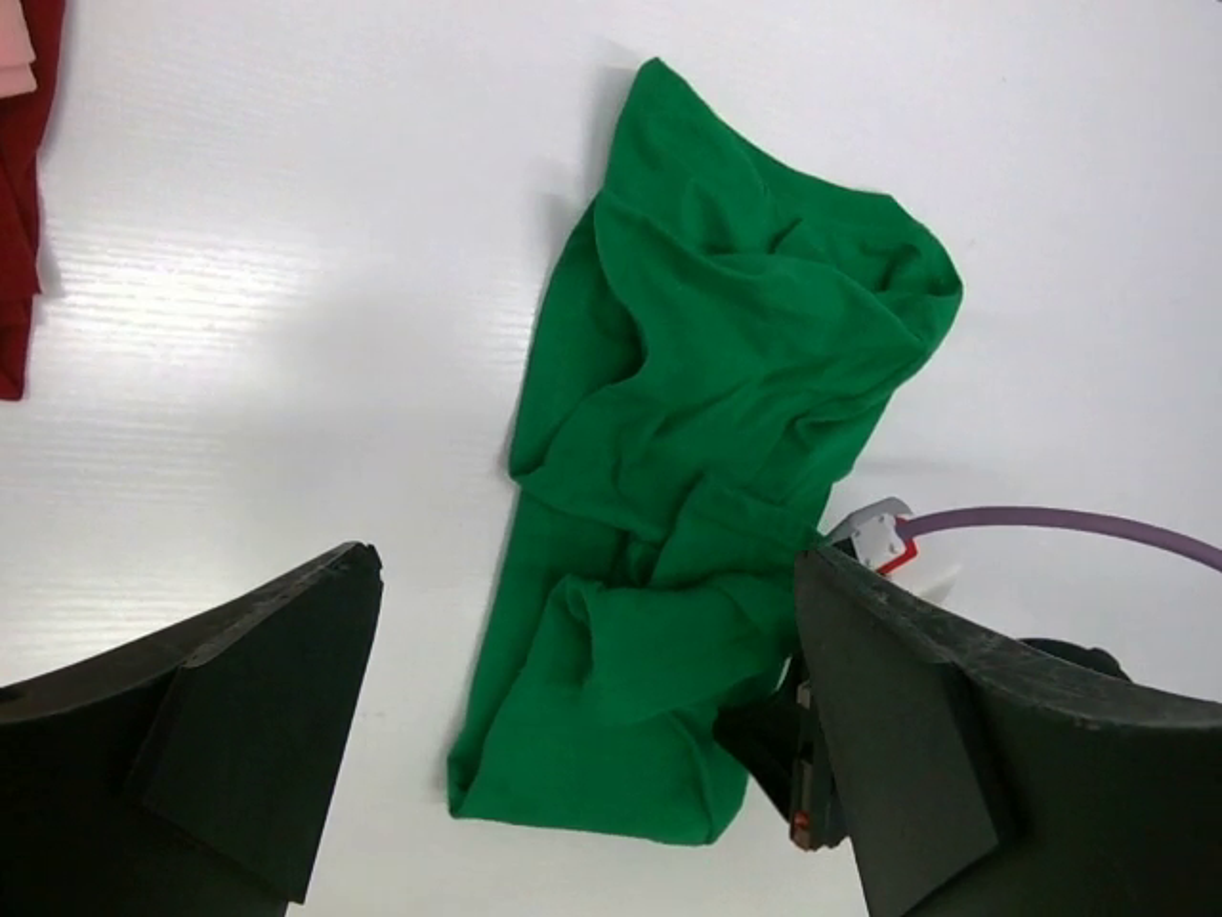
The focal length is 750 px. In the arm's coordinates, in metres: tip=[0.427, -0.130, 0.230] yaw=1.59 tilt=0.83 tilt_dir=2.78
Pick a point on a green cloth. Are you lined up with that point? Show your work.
Green cloth: pixel (739, 306)
Going straight down, the gripper lands at: (430, 446)
Error right in the picture ≈ 0.148 m
Error up in the picture ≈ 0.065 m
Picture right, in the arm's axes = (cos(yaw), sin(yaw)) = (cos(1.59), sin(1.59)) = (-0.019, 1.000)
Picture up, in the arm's axes = (-sin(yaw), cos(yaw)) = (-1.000, -0.019)
Move = error right * picture right + error up * picture up = 0.148 * (-0.019, 1.000) + 0.065 * (-1.000, -0.019) = (-0.068, 0.147) m
Goal = tip + move = (0.427, -0.130) + (-0.068, 0.147) = (0.359, 0.017) m
Distance to move = sqrt((-0.068)^2 + 0.147^2) = 0.162 m
Lined up (within 0.02 m)? 0.162 >= 0.02, so no
